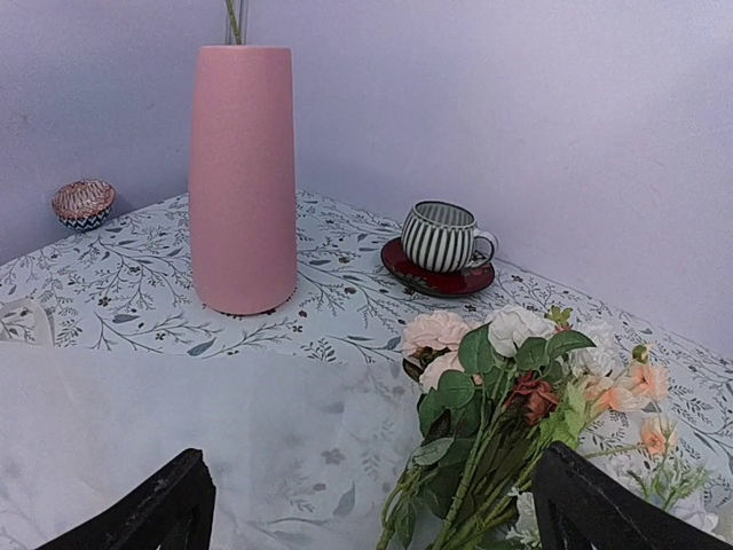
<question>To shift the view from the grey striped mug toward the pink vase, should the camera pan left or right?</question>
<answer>left</answer>
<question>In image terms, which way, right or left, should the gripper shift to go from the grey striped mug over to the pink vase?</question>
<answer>left</answer>
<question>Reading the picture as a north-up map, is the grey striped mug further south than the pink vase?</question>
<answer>yes</answer>
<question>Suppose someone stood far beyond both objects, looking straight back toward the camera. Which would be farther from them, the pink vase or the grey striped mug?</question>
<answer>the pink vase</answer>
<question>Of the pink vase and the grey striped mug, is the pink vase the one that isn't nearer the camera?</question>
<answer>no</answer>
